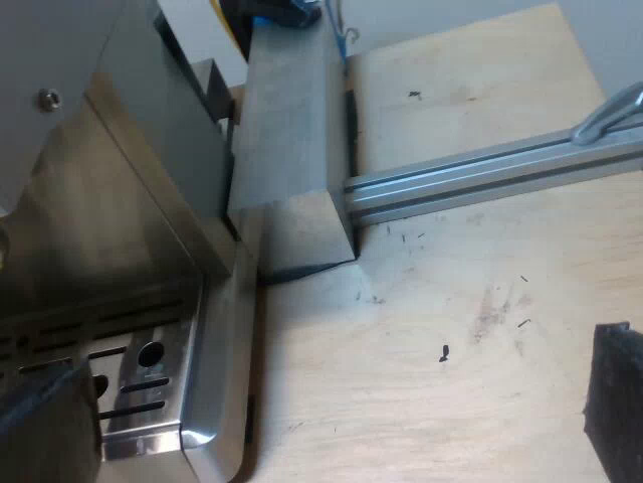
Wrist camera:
The distance from the shiny metal lever seen at (x=611, y=113) to the silver aluminium rail seen at (x=482, y=176) is 10.1cm.
The distance from the grey rectangular block seen at (x=291, y=131) to pixel (x=151, y=258) is 14.8cm.
From the lens, the shiny metal lever seen at (x=611, y=113) is about 45.3cm away.
The depth of the grey rectangular block seen at (x=291, y=131) is 48.4cm.
Between the silver aluminium rail seen at (x=482, y=176) and pixel (x=487, y=109), the one lying at greater depth is pixel (x=487, y=109).
Of pixel (x=439, y=66) and pixel (x=264, y=99), the camera is closer to pixel (x=264, y=99).
